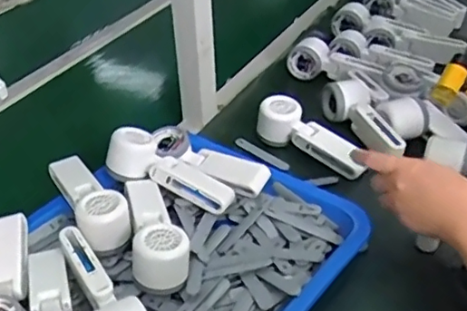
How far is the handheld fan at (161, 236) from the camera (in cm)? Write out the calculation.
Endpoints: (150, 180), (160, 294)
Real span: about 12.5 cm
Span in the image = sqrt((160 - 150)^2 + (294 - 180)^2) = 114 px
Focal length: about 560 px
Depth = focal length * real span / span in the image = 560 * 12.5 / 114 = 61.4 cm
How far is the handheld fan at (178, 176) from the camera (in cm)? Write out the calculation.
Endpoints: (108, 148), (235, 194)
Real span: about 16.5 cm
Span in the image = sqrt((235 - 108)^2 + (194 - 148)^2) = 135 px
Depth = focal length * real span / span in the image = 560 * 16.5 / 135 = 68.4 cm
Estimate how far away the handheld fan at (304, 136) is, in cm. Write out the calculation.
Endpoints: (257, 120), (367, 168)
Real span: about 16.5 cm
Span in the image = sqrt((367 - 257)^2 + (168 - 120)^2) = 120 px
Depth = focal length * real span / span in the image = 560 * 16.5 / 120 = 77.0 cm
